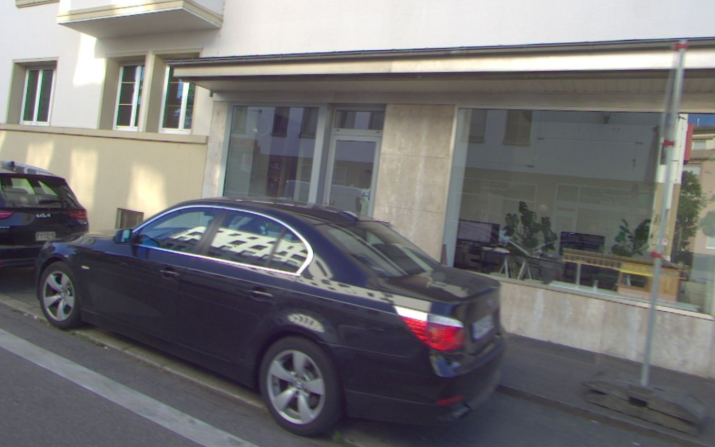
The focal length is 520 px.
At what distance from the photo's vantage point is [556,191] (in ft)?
40.8

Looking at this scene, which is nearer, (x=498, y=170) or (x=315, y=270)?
(x=315, y=270)

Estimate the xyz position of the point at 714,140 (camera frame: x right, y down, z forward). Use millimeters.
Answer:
(6342, -1447, 9705)

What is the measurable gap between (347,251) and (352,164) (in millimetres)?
9921

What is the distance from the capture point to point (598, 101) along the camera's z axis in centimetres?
634

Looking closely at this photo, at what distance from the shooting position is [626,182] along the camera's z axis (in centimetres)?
1181

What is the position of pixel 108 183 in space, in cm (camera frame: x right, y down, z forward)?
(-519, -79, 1037)

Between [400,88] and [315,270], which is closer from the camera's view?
[315,270]

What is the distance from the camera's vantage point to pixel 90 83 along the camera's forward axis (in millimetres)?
10789

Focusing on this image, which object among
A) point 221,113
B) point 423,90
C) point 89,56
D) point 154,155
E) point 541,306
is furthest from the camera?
point 89,56

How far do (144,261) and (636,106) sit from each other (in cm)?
556

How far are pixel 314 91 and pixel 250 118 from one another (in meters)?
1.91

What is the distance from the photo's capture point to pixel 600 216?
1202 centimetres

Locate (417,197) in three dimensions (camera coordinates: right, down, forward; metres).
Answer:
(0.82, -0.35, 7.32)

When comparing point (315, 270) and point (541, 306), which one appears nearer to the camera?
point (315, 270)

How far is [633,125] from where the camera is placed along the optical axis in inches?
461

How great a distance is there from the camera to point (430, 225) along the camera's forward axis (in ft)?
23.7

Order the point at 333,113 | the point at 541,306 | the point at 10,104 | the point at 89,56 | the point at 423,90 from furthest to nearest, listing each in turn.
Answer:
the point at 10,104 > the point at 89,56 > the point at 333,113 > the point at 423,90 > the point at 541,306

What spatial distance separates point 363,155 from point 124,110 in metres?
5.91

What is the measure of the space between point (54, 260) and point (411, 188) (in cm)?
455

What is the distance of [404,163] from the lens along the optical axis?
293 inches

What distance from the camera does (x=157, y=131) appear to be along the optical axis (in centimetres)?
1022

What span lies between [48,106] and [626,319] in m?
14.5
